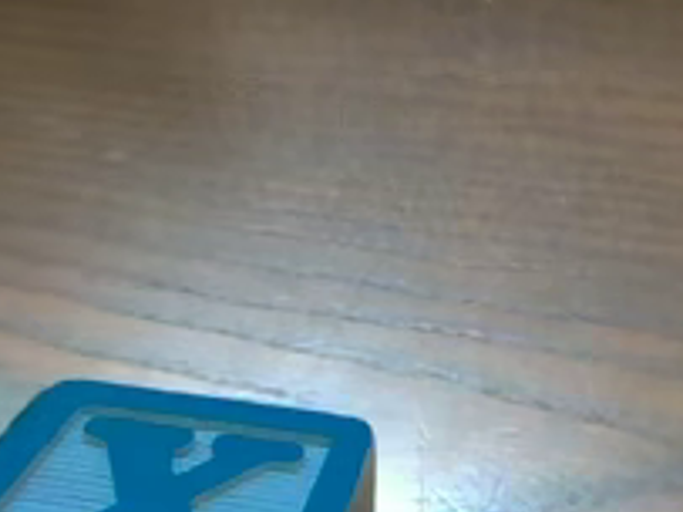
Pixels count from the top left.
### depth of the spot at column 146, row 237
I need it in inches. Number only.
10.9

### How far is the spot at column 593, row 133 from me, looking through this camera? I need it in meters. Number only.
0.252

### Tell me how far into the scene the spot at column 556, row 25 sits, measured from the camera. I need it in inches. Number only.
9.9

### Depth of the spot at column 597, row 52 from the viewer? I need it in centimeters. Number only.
25.0

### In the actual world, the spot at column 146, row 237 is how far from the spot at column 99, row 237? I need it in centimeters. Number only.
1.2

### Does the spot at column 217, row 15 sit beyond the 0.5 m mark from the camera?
No

